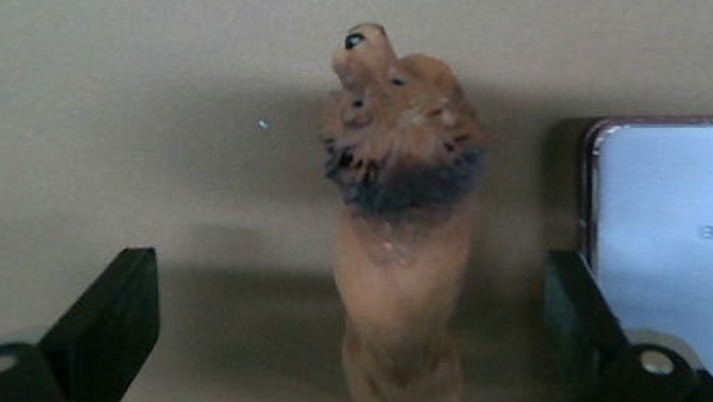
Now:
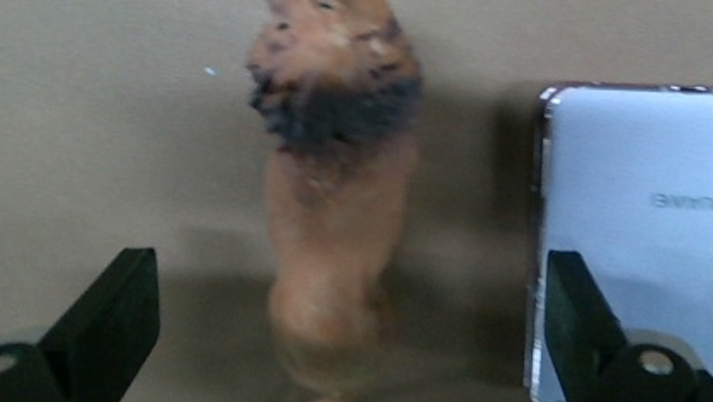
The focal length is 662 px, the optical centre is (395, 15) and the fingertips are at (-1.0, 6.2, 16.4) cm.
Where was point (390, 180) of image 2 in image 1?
[460, 237]
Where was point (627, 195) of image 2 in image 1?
[676, 228]
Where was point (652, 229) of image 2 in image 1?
[702, 259]
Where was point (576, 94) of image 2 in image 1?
[621, 133]
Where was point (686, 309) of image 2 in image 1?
out of view
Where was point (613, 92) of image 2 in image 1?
[657, 129]
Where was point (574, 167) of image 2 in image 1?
[623, 204]
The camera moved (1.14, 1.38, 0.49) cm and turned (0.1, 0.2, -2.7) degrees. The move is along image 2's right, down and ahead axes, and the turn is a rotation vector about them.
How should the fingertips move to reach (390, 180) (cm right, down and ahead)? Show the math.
Same point in image 1: (460, 237)
Lens distortion: small
With the camera's turn undone = (460, 237) rotated by (-0.1, -0.2, 2.7) degrees = (447, 241)
Shift in y = 241 - 180 = 61 px
Pixels from centre = 241 - 15 = 226 px
Depth = (focal length * move down - pixels from centre * move ahead) / shift = (662 * 1.38 - 226 * 0.49) / 61 = (913.56 - 110.74) / 61 = 802.82 / 61 = 13.2 cm
Right of the camera = (x - centre x) * depth / focal length = (390 - 395) * 13.2 / 662 = -0.1 cm
Down from the camera = (y - centre y) * depth / focal length = (180 - 15) * 13.2 / 662 = 3.3 cm
From the fingertips = (right, down, depth) - fingertips = (-0.1, 3.3, 13.2) - (-1.0, 6.2, 16.4) = (0.9, -2.9, -3.2) cm
Between the fingers? no
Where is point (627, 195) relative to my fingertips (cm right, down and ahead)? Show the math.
Same point in image 1: (676, 228)
Lens distortion: small
With the camera's turn undone = (676, 228) rotated by (-0.1, -0.2, 2.7) degrees = (663, 242)
Shift in y = 242 - 195 = 47 px
Pixels from centre = 242 - 15 = 227 px
Depth = (focal length * move down - pixels from centre * move ahead) / shift = (662 * 1.38 - 227 * 0.49) / 47 = (913.56 - 111.23) / 47 = 802.33 / 47 = 17.1 cm
Right of the camera = (x - centre x) * depth / focal length = (627 - 395) * 17.1 / 662 = 6.0 cm
Down from the camera = (y - centre y) * depth / focal length = (195 - 15) * 17.1 / 662 = 4.6 cm
From the fingertips = (right, down, depth) - fingertips = (6.0, 4.6, 17.1) - (-1.0, 6.2, 16.4) = (7.0, -1.6, 0.7) cm
Between the fingers? no
